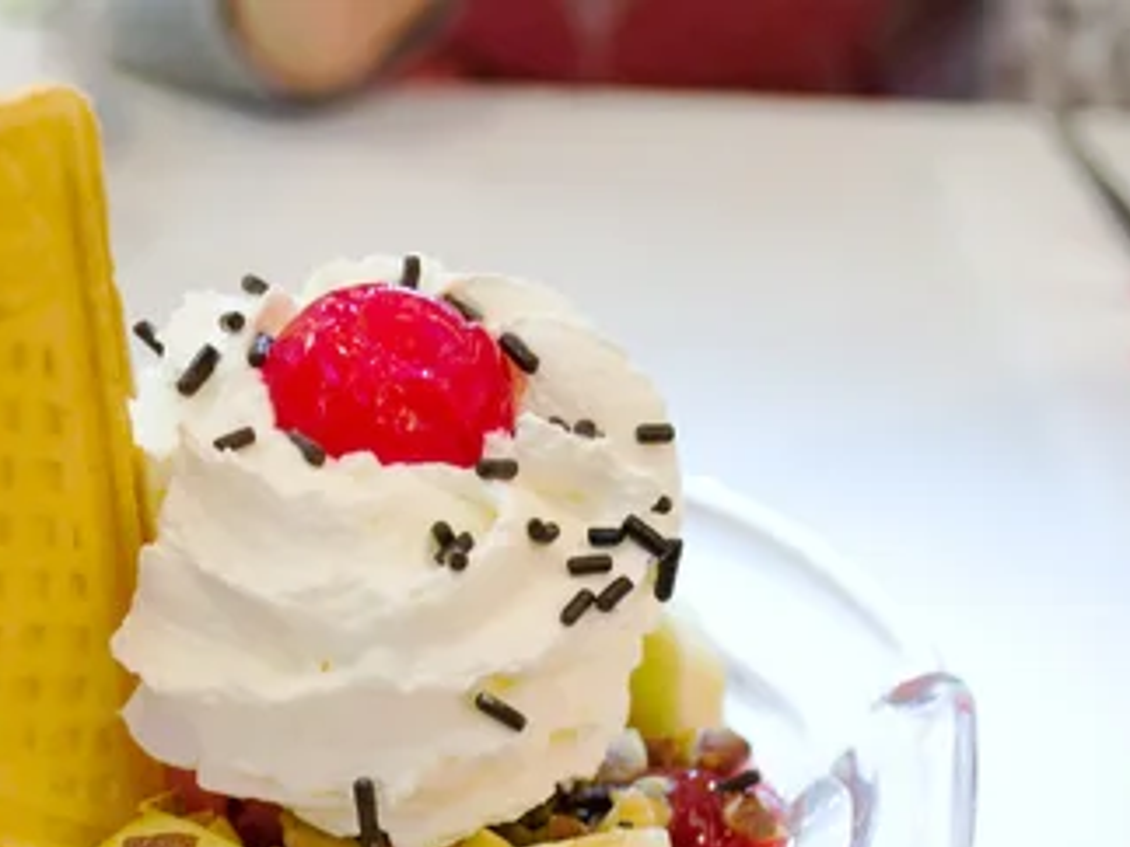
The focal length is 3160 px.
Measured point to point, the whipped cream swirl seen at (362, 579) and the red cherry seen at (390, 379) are 2.0 centimeters apart.
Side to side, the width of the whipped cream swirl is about 5.1 centimeters.
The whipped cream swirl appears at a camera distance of 27.5 centimeters.
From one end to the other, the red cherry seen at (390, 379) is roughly 2.2 centimeters.
